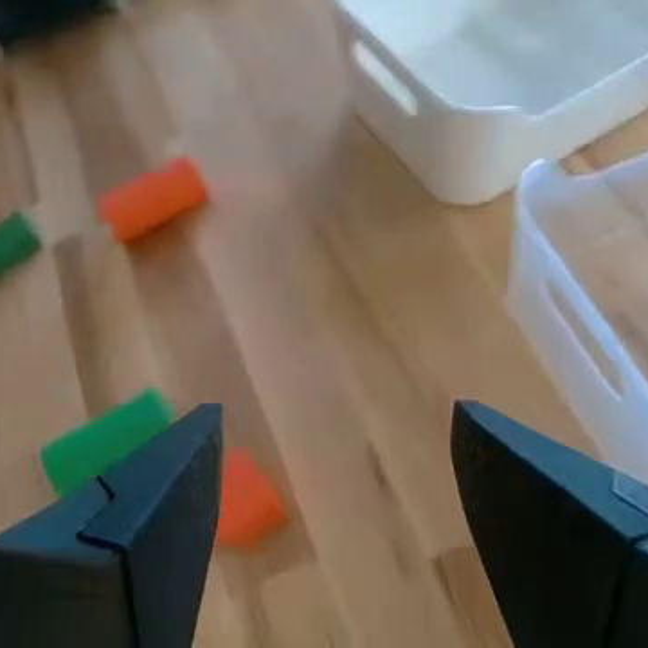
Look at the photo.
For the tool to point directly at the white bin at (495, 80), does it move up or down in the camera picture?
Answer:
Up.
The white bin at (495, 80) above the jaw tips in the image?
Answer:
Yes.
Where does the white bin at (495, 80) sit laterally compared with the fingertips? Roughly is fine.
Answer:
Right: 12 cm.
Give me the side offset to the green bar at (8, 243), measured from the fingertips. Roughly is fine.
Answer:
Left: 18 cm.
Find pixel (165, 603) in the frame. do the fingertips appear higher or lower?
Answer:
Higher.
